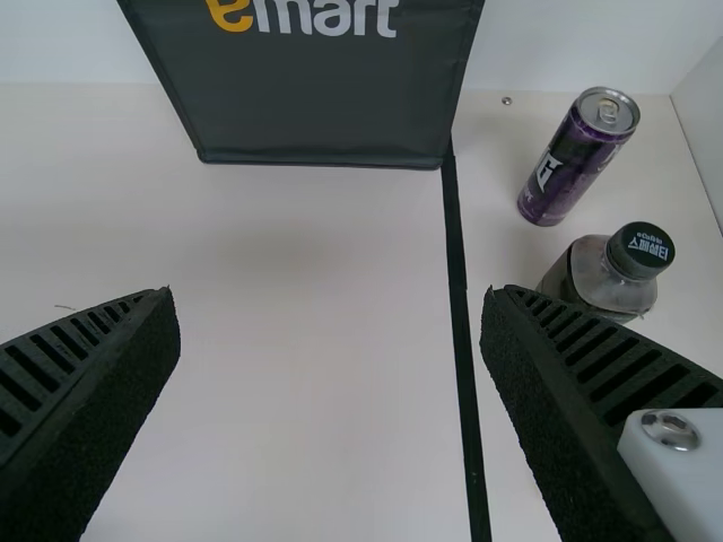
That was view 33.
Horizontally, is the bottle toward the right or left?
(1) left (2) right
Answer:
(2)
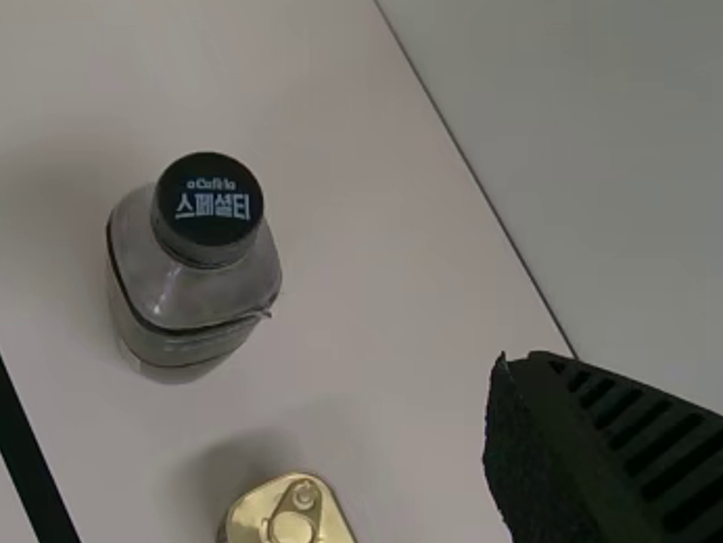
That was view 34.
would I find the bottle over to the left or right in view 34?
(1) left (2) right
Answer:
(1)
